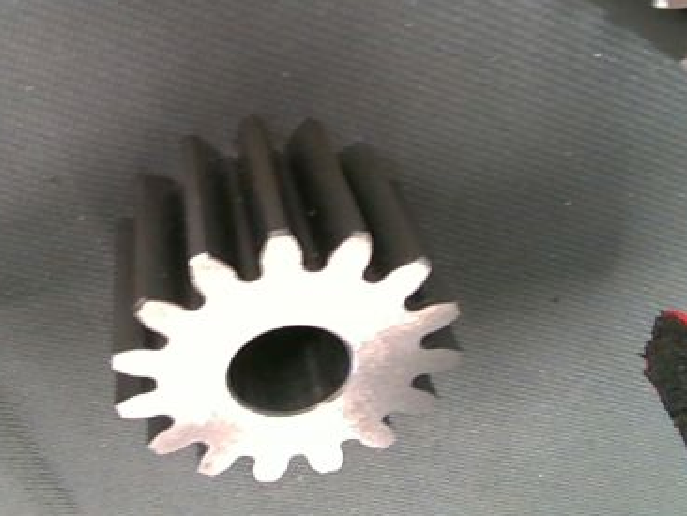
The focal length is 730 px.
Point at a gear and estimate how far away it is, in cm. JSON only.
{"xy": [274, 274], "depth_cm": 7.3}
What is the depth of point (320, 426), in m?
0.09
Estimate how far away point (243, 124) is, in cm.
9.6
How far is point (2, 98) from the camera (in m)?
0.09
